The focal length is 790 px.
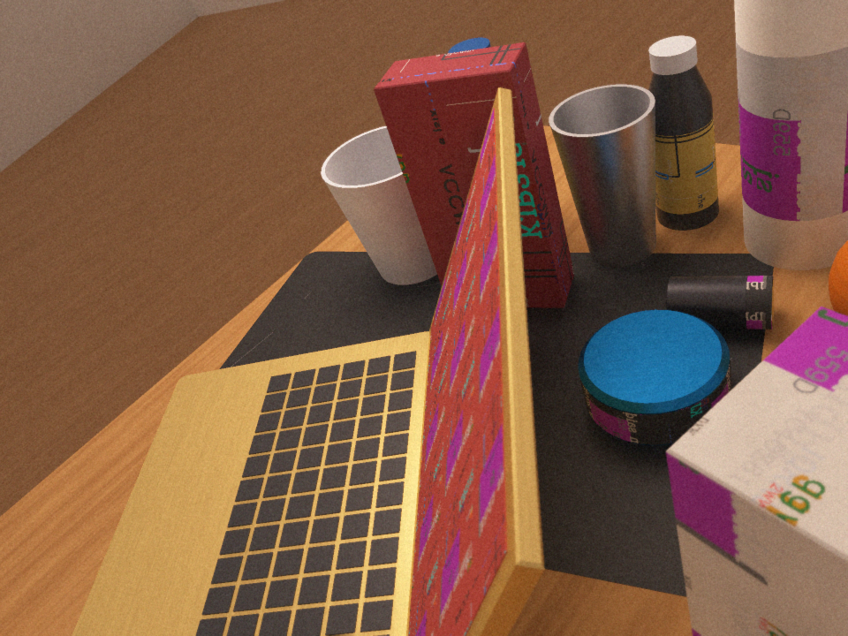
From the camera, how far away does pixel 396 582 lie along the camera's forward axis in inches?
16.36

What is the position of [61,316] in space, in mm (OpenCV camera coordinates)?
(-1027, -4, 2236)

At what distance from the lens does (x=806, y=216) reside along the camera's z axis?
0.496m

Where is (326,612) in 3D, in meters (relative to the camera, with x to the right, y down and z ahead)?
(-0.051, 0.154, 0.414)

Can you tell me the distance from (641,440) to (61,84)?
149.50 inches

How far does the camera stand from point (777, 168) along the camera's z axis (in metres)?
0.484

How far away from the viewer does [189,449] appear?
0.543 meters

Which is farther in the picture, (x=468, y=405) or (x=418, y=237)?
(x=418, y=237)

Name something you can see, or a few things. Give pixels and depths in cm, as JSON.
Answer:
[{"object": "box", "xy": [448, 147], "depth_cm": 50.1}]

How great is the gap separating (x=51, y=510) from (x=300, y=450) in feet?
0.636

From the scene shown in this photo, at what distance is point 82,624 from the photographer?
0.454m

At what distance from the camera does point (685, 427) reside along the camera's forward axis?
43.5cm

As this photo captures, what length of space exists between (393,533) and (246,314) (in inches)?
11.62

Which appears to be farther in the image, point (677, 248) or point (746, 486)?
point (677, 248)

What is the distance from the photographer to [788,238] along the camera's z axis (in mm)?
512

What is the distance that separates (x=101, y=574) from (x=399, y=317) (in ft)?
0.884

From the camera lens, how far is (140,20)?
4.020 meters

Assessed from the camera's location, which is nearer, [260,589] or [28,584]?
[260,589]
